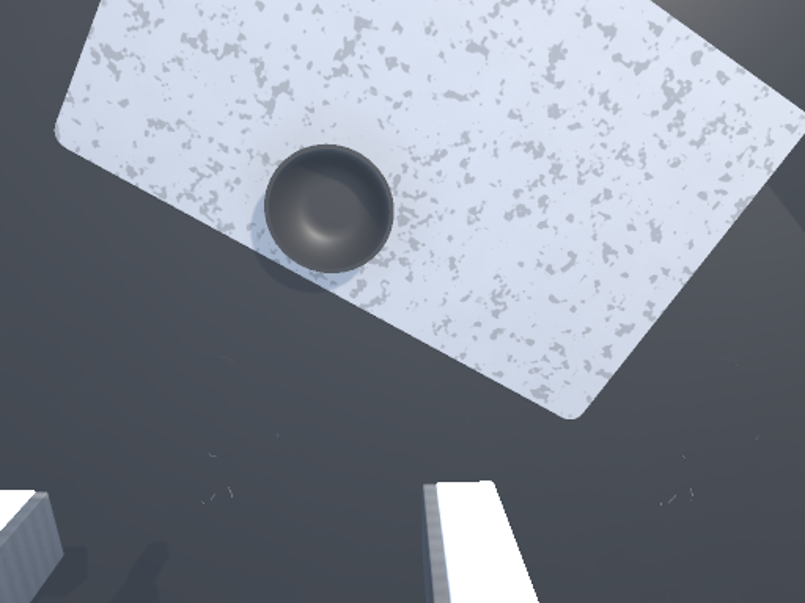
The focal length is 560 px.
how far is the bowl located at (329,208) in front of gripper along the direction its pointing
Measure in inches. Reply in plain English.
Projected onto the approach axis, the distance from the fingertips to the bowl comes to 12.5 in.
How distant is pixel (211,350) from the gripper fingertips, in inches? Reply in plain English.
Measured at the fingertips, my distance to pixel (211,350) is 14.3 in.
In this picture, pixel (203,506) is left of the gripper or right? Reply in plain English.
For alignment with pixel (203,506), the direction of travel is left.
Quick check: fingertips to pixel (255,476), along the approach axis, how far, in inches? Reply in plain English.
The forward offset of pixel (255,476) from the gripper's fingertips along the gripper's pointing direction is 12.7 in.
